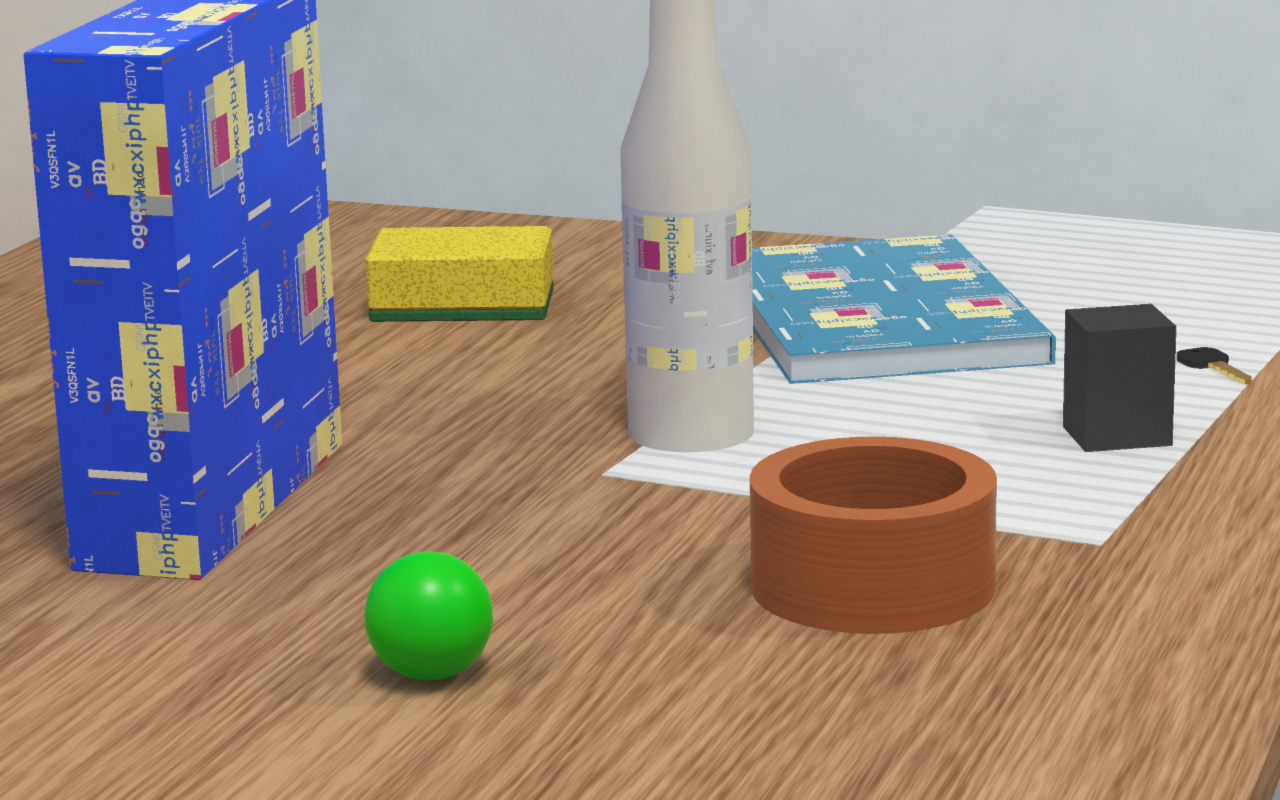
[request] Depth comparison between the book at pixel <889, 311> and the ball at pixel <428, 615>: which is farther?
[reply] The book.
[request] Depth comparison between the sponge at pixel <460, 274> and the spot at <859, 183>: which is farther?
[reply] The spot at <859, 183>.
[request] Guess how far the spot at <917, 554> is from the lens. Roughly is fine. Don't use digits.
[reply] One hundred seventeen centimetres.
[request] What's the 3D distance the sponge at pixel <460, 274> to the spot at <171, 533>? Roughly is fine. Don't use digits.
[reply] Thirty-eight centimetres.
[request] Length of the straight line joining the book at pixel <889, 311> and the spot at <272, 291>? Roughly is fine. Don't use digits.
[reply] Thirty-seven centimetres.
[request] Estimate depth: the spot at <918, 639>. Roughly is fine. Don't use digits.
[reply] One hundred seventeen centimetres.
